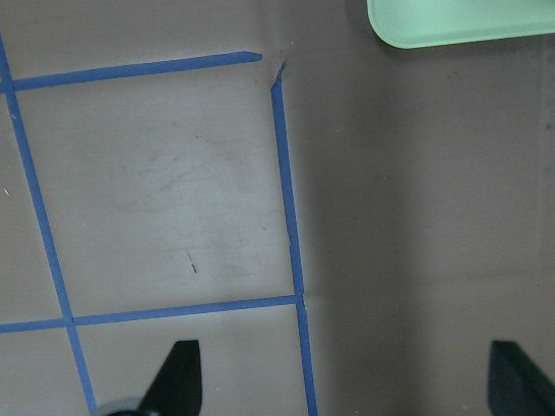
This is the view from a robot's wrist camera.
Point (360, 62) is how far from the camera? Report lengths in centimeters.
around 42.0 centimeters
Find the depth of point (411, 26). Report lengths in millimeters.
around 409 millimeters
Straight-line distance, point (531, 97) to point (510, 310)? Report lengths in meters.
around 0.219 meters
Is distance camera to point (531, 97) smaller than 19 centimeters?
nope
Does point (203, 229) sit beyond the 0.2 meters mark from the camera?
yep
